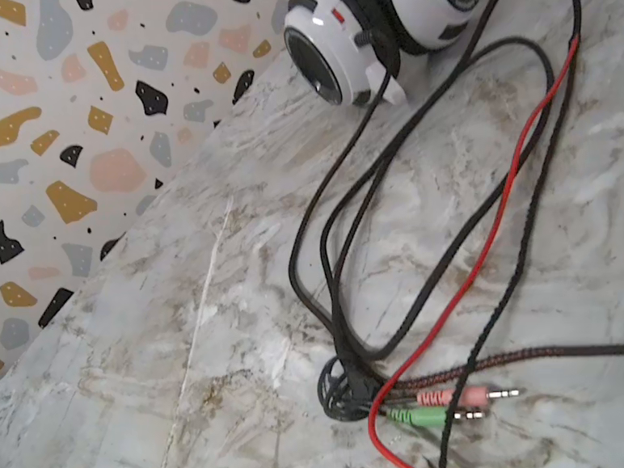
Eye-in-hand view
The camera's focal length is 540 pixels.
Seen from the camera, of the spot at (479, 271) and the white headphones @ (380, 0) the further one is the white headphones @ (380, 0).
